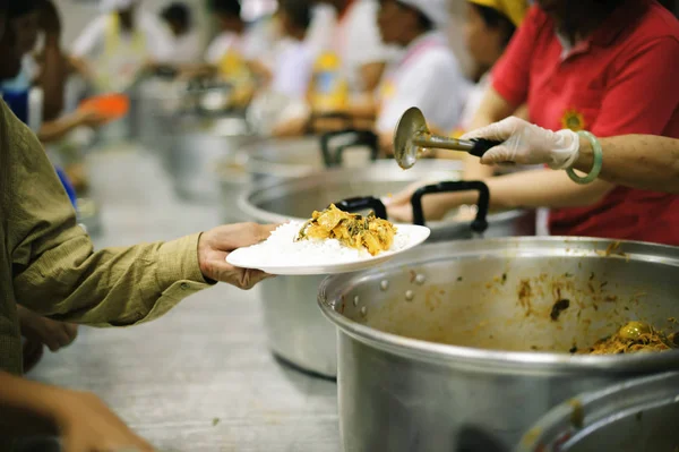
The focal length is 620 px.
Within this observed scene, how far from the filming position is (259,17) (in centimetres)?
752

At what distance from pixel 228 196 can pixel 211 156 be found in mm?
873

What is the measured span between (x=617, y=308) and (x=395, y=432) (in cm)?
57

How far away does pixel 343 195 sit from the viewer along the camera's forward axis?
1997 mm

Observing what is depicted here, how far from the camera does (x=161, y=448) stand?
122 cm

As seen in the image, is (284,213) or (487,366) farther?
(284,213)

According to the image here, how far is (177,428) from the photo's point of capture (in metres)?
1.30

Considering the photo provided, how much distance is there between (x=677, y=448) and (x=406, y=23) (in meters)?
2.42

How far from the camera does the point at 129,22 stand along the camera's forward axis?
25.3 ft

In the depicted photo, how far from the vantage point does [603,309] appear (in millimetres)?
1152

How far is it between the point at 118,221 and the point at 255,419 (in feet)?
6.99

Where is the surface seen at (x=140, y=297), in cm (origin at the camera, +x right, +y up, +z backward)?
(-34, -12, -105)

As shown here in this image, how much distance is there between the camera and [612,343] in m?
1.09

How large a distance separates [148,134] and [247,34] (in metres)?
1.78

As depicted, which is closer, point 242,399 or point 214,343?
point 242,399

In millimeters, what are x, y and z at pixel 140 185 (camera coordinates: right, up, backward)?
(-1352, 277, -4215)

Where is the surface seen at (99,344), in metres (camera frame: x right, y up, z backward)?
(-0.69, -0.34, -1.77)

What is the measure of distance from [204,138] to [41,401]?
315 cm

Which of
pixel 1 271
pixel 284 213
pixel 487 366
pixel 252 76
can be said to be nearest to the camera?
pixel 487 366

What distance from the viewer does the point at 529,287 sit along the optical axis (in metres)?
1.17

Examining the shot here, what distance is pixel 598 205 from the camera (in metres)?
1.40

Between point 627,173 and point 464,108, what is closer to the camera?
point 627,173

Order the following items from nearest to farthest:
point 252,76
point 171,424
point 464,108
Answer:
point 171,424
point 464,108
point 252,76
